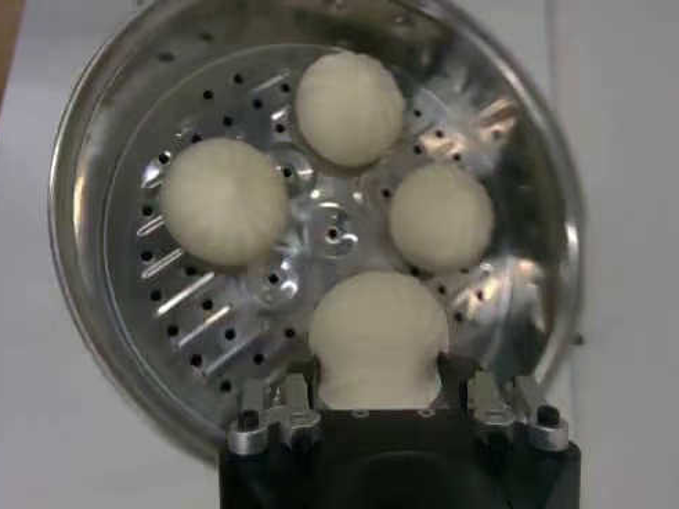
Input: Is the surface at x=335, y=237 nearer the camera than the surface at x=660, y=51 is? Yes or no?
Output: yes
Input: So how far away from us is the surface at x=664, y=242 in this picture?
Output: approx. 50.5 centimetres
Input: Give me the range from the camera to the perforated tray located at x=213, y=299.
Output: approx. 28.3 centimetres
